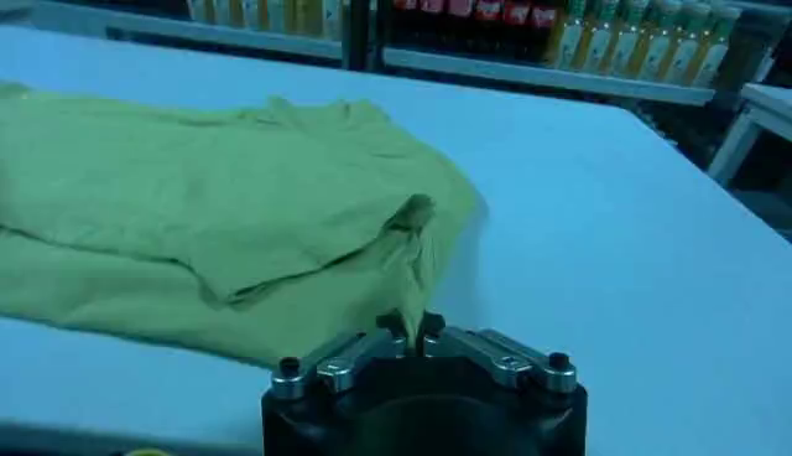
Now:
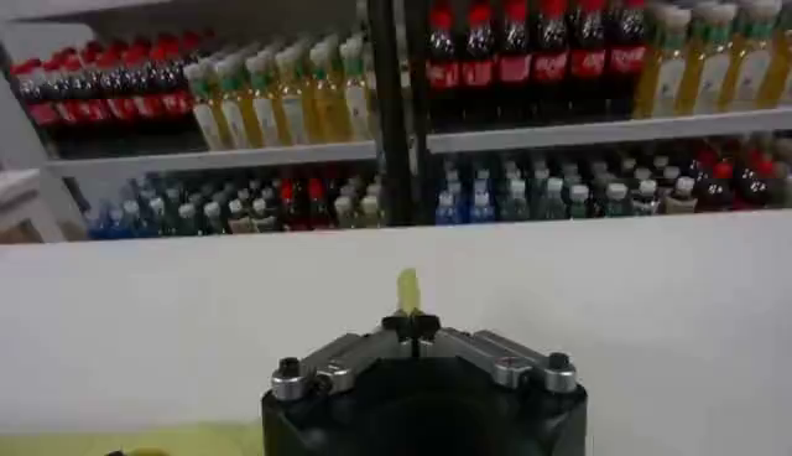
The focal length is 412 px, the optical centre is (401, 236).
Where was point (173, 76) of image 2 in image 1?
out of view
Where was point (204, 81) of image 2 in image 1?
out of view
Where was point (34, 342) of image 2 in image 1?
out of view
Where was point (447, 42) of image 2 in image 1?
out of view
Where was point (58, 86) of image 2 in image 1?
out of view
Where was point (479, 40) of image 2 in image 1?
out of view
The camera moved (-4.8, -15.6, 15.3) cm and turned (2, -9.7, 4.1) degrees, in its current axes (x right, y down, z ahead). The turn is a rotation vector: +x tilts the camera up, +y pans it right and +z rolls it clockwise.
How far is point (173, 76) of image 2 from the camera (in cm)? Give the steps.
Match in image 1: out of view, so can't triangulate
Depth by eye ≈ 91.2 cm
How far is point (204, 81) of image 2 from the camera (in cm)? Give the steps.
Match in image 1: out of view, so can't triangulate
Depth by eye ≈ 91.3 cm
